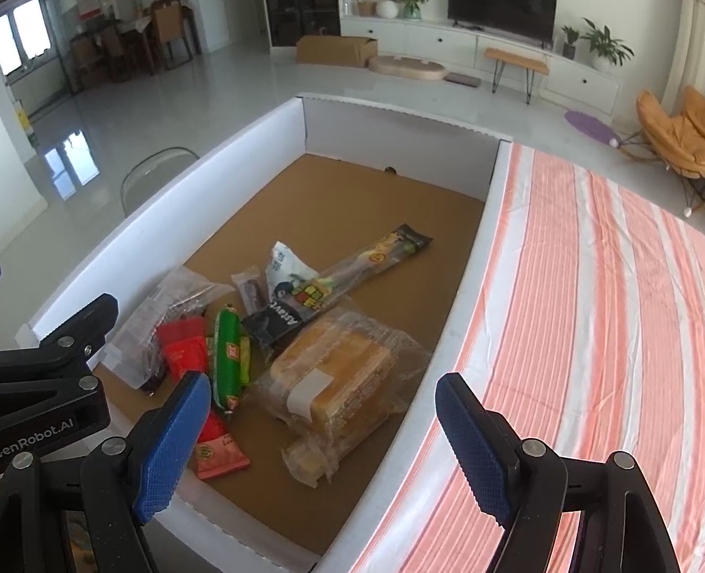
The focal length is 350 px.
Q: I want to know how far the orange-and-white striped cloth seen at column 605, row 316 is from the camera. I need it in mm. Leave out the unit.
A: 323
Q: Tell me the distance between the camera and point column 216, row 509. I need it in mm. Leave out the unit.
A: 214
Q: I want the one farther from the camera, the box seen at column 415, row 447 or the yellow cake pack seen at column 340, row 377.
A: yellow cake pack
Q: I'd like the distance from the camera to point column 453, row 323. I need it in mm. Leave out the unit.
A: 202
Q: distance camera point column 312, row 551
I need it in mm. Leave out the unit.
A: 201
Q: What's the camera's distance to point column 369, row 168 in mm? Leave out the unit.
A: 490
Q: What depth does the camera see point column 458, row 267 at in mm? Leave out the unit.
A: 378
Q: Of point column 546, row 238 and point column 111, row 179, which lies nearer to the camera?
A: point column 546, row 238
